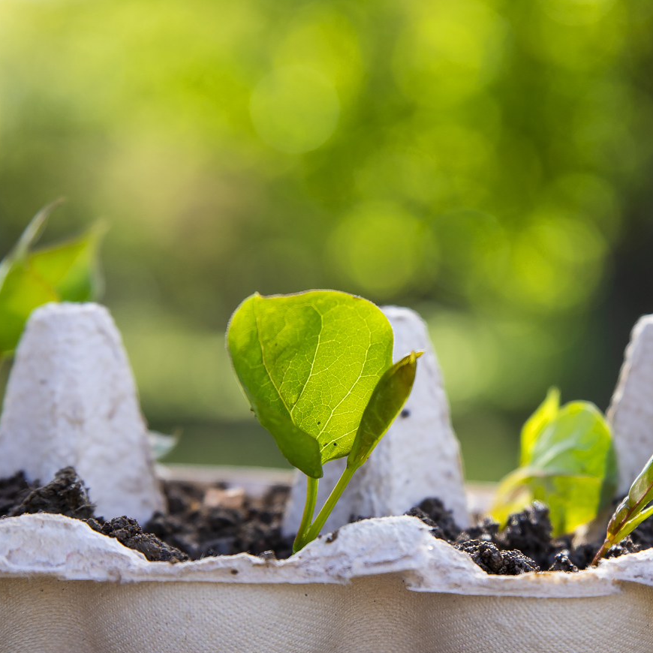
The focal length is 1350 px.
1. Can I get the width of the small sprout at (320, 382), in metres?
Maybe 0.032 metres.
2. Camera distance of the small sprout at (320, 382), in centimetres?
I'd estimate 18.2 centimetres.
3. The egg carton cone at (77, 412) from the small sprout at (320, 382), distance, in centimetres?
Just about 5.6 centimetres.
